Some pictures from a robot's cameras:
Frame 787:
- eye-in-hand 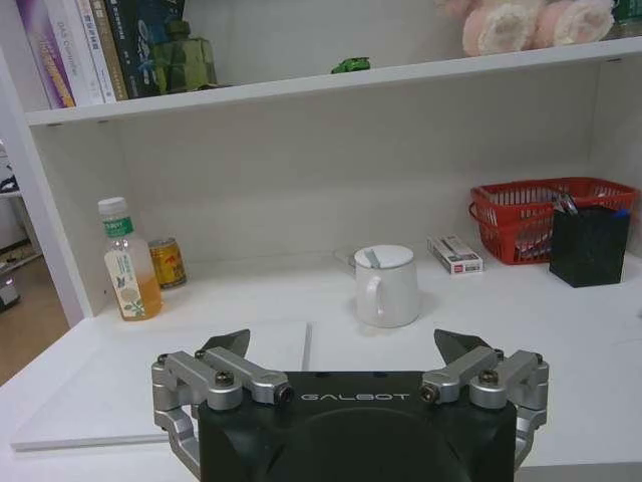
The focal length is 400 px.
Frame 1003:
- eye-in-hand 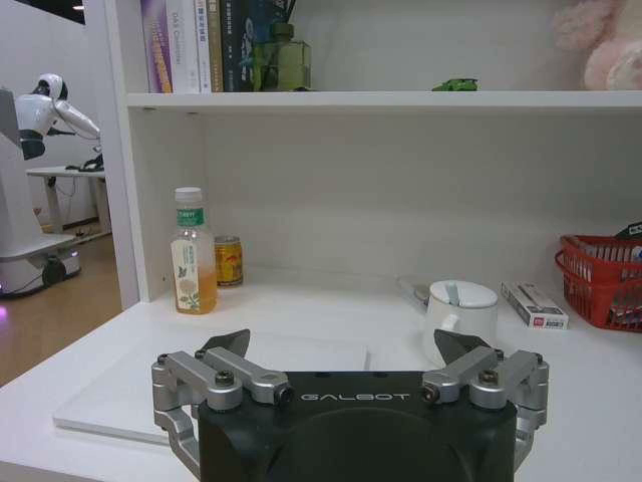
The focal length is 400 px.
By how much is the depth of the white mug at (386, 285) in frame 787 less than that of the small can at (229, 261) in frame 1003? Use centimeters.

20.8 cm

